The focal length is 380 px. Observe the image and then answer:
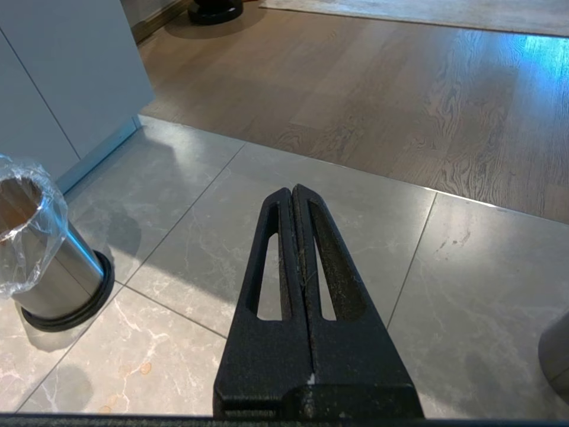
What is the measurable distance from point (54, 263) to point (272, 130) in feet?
2.473

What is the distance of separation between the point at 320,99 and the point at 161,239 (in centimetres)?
73.1

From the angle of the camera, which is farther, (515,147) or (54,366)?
(515,147)

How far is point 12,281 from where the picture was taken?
2.134 feet

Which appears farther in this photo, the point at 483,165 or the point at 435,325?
the point at 483,165

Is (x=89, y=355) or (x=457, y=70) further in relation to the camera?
(x=457, y=70)

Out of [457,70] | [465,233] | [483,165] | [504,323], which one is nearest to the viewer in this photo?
[504,323]

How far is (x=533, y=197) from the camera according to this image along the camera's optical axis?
38.44 inches

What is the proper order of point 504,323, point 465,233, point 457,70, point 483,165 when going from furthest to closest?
point 457,70 > point 483,165 > point 465,233 > point 504,323

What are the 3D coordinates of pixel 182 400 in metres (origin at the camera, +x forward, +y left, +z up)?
(0.715, 0.197, -0.358)

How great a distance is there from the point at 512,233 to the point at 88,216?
3.582 feet

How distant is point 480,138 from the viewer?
1135 millimetres

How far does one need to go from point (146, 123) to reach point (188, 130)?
0.171 meters

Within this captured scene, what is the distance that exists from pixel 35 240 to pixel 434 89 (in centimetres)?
125.1

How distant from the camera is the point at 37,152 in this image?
0.944 m

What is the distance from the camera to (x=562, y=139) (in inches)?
43.72

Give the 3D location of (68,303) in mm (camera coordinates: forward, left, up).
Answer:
(802, 474, -197)

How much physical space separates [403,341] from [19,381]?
0.795 metres

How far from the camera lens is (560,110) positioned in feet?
3.935

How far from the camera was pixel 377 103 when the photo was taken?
1.289 metres

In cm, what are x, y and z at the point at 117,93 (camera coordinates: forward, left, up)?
(111.2, 50.2, 36.0)

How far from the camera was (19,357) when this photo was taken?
78.9 centimetres

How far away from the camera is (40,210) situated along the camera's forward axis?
680 mm
